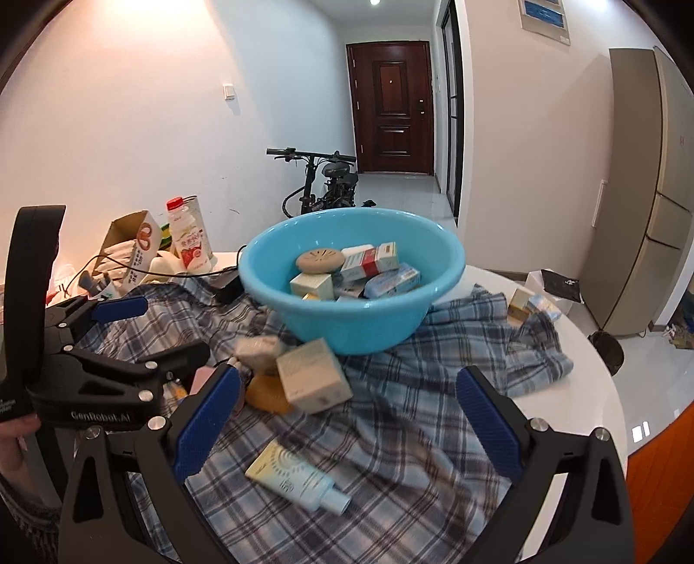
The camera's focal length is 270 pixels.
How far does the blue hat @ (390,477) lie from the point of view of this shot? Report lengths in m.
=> Not in the image.
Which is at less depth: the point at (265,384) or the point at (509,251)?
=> The point at (265,384).
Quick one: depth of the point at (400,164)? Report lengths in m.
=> Approx. 3.702 metres.
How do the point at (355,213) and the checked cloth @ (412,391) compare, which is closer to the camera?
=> The checked cloth @ (412,391).
